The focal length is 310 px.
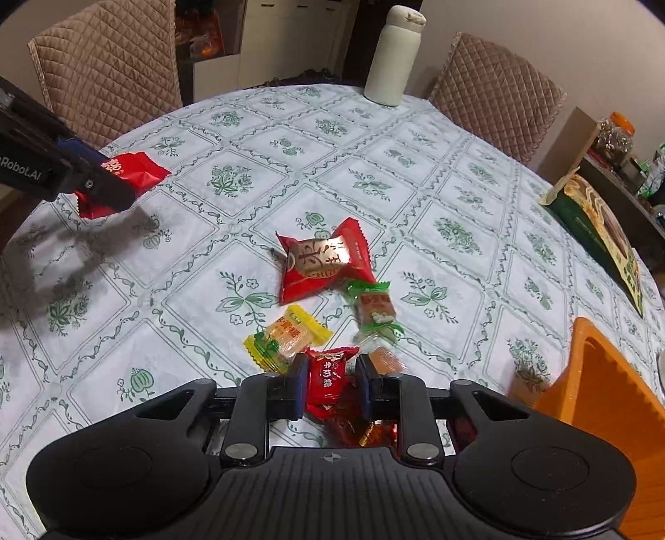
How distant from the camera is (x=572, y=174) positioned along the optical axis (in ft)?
1.24

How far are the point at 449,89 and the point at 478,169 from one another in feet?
2.44

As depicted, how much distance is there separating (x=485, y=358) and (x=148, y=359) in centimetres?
22.0

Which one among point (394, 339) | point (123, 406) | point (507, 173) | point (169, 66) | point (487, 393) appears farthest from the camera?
point (169, 66)

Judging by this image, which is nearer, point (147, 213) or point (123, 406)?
point (123, 406)

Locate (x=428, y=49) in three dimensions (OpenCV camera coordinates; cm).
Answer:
(40.0, -99.0, 96.1)

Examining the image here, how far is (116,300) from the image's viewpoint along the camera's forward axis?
0.17 meters

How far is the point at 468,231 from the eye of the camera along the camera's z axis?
0.924 ft

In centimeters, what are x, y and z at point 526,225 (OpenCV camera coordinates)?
(24.0, -7.6, 32.4)

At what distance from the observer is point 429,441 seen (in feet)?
0.20

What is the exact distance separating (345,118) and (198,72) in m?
1.80

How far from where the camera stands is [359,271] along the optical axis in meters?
0.19

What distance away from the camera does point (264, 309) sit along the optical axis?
0.19 m

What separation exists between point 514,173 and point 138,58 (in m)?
0.93

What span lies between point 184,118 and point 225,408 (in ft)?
1.24

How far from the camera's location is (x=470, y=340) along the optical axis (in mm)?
206

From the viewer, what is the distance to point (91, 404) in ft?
0.42

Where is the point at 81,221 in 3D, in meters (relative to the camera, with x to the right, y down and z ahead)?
(-0.218, -0.057, 0.200)

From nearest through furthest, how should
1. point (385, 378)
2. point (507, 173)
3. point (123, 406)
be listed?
point (385, 378) → point (123, 406) → point (507, 173)

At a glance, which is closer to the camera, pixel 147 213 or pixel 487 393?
pixel 487 393

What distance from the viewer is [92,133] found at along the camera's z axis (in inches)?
22.29

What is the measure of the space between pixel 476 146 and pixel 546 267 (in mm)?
263

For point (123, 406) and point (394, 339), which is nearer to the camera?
point (123, 406)
